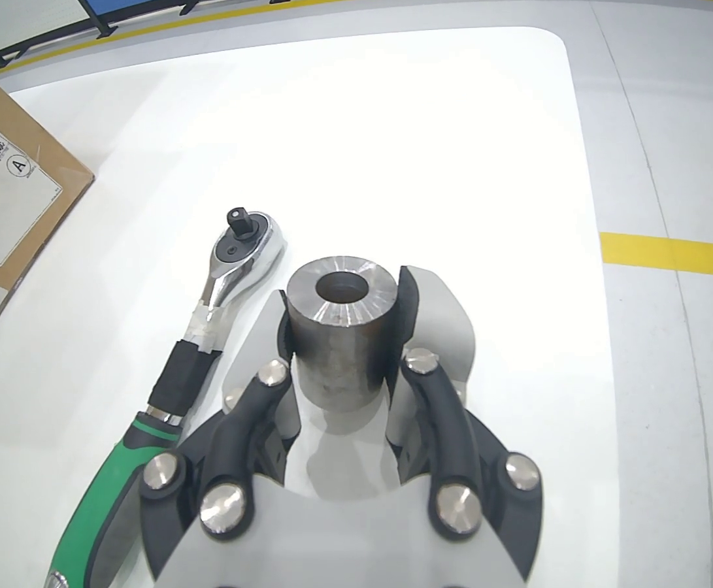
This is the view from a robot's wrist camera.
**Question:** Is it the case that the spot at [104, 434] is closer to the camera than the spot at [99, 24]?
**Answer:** Yes.

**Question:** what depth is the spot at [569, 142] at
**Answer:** Around 0.180 m.

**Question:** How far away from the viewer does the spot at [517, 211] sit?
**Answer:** Around 0.169 m.

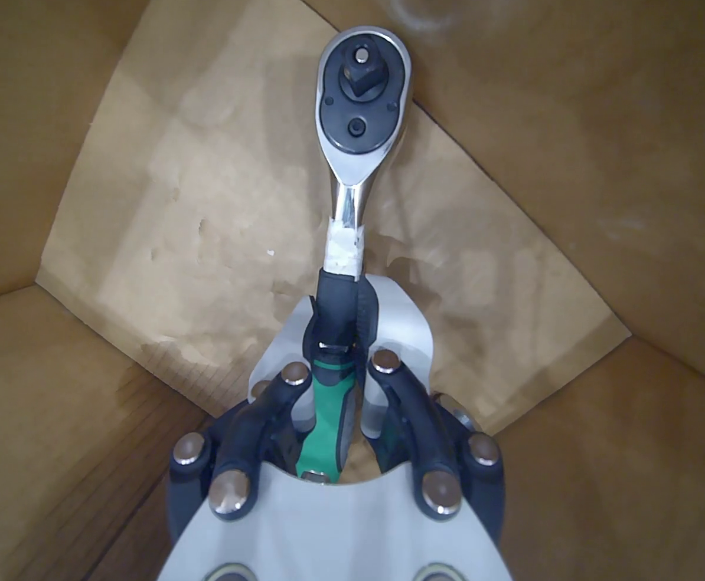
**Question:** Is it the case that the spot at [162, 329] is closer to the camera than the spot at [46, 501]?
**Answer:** No.

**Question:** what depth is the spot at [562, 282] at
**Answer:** Around 0.149 m.

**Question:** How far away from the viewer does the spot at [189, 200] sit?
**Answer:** Around 0.149 m.

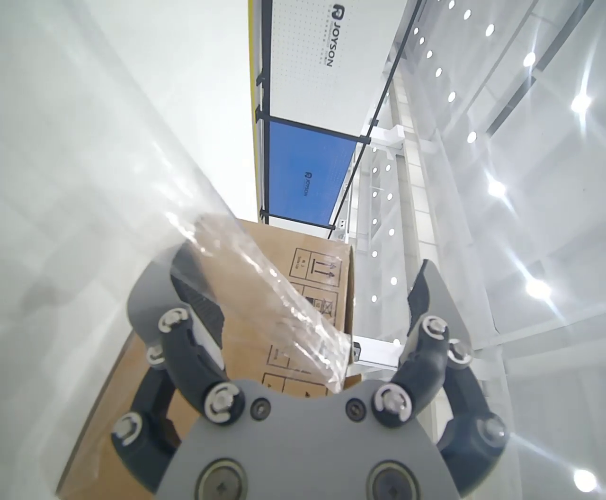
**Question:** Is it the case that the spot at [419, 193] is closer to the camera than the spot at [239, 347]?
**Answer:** No.

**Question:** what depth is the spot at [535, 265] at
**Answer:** Around 4.269 m.

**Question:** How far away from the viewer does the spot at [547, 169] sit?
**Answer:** Around 4.062 m.

